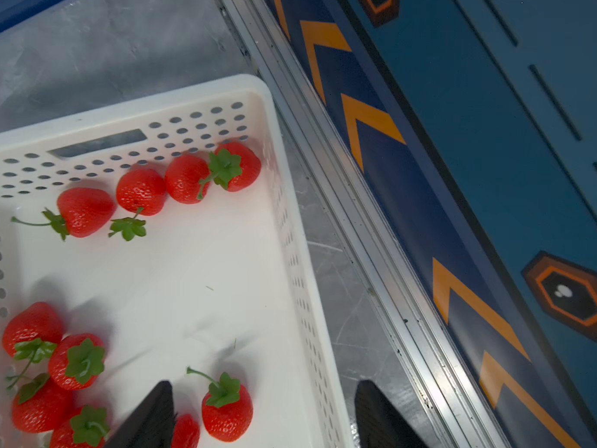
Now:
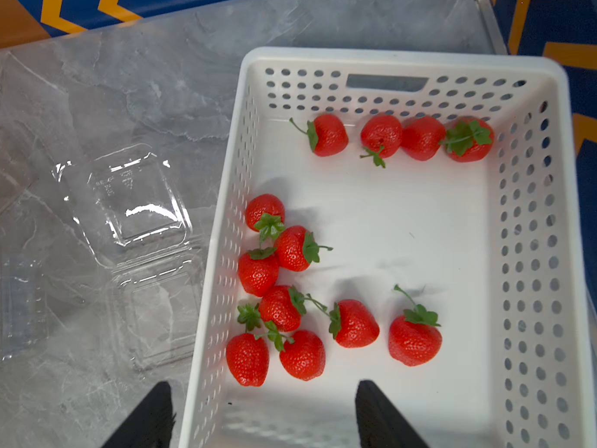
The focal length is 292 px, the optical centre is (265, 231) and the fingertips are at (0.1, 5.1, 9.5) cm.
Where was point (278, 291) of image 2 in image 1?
[61, 428]
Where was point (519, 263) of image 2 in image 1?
[309, 281]
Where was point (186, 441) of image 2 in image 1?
out of view
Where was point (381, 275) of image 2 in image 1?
[189, 345]
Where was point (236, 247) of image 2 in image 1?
out of view
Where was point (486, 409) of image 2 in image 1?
[320, 443]
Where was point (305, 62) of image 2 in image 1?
out of view
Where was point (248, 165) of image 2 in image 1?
out of view
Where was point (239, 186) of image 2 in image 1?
out of view
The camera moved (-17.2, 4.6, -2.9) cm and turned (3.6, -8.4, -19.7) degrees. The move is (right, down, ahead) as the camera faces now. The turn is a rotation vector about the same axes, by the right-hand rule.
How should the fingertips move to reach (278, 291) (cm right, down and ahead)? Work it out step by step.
Same point in image 1: (61, 428)
Lens distortion: small
With the camera's turn undone = (61, 428) rotated by (-3.6, 8.4, 19.7) degrees = (61, 364)
Parallax in x = 61 - 278 = -217 px
Pixels from centre = 61 - 265 = -204 px
Depth = (focal length * move right - pixels from centre * move ahead) / parallax = (292 * (-17.2) - (-204) * (-2.9)) / (-217) = (-5022.4 - 591.6) / (-217) = -5614 / (-217) = 25.9 cm
Right of the camera ~ 1.2 cm
Down from the camera ~ 5.0 cm
From the fingertips = (right, down, depth) - fingertips = (1.2, 5.0, 25.9) - (0.1, 5.1, 9.5) = (1.1, -0.1, 16.4) cm
If I closed now, would that point be between the fingertips? no
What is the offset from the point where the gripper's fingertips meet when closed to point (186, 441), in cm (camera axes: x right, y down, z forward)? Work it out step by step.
Same point in image 1: out of view, so can't triangulate
Depth by eye ~ 20.2 cm
Right of the camera ~ -5.4 cm
Down from the camera ~ 13.6 cm
From the fingertips = (right, down, depth) - fingertips = (-5.4, 13.6, 20.2) - (0.1, 5.1, 9.5) = (-5.5, 8.5, 10.7) cm
If I closed now, would that point be between the fingertips? no
